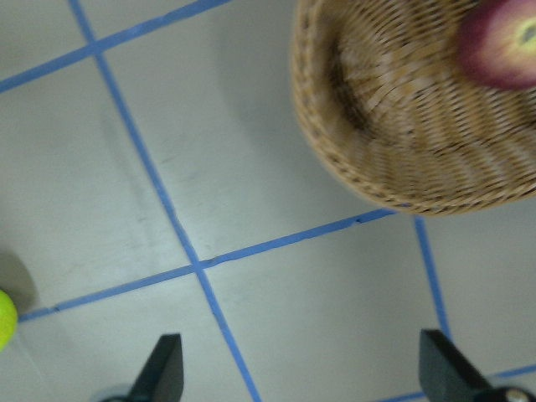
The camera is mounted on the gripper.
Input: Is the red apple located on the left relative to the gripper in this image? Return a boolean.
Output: false
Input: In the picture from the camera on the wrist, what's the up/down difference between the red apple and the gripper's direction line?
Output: up: 6.5 in
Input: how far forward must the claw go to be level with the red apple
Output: 5.1 in
